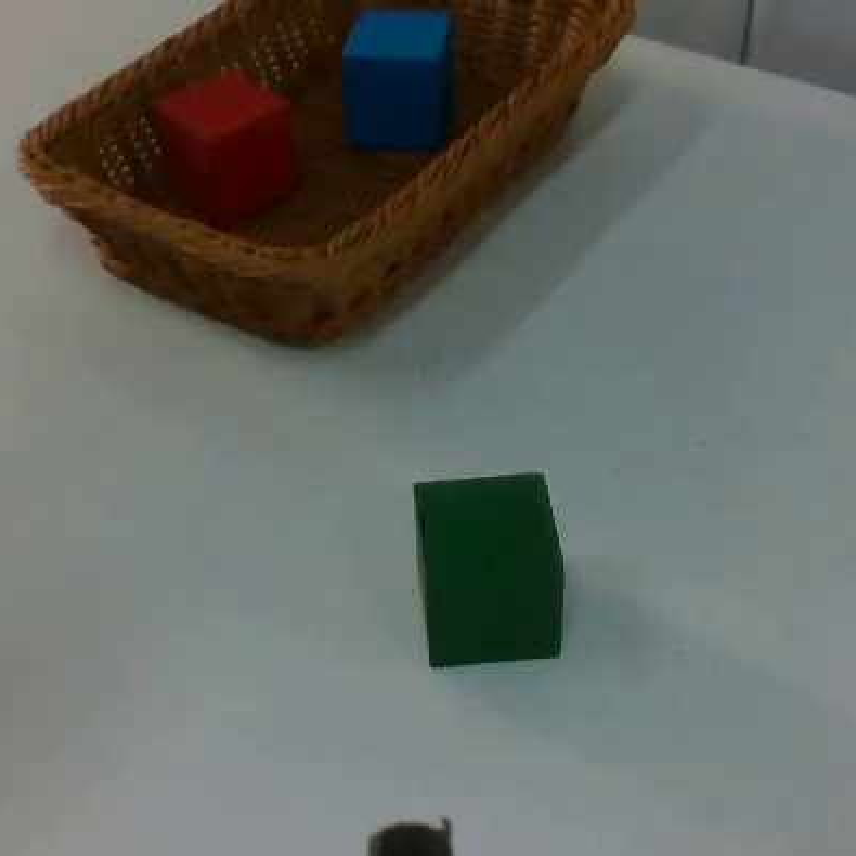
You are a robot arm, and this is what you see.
In a vertically flipped version of this photo, is the basket at (297, 276) on the left or right?
Answer:
left
Of the blue cube at (399, 55) and the red cube at (226, 131), how many sit further right in the photo than the red cube at (226, 131): none or one?
Answer:
one
Using screen coordinates where y increases downward, is the dy needed to move a cursor from the blue cube at (399, 55) to the green cube at (490, 542) positive or negative?
Answer:
positive
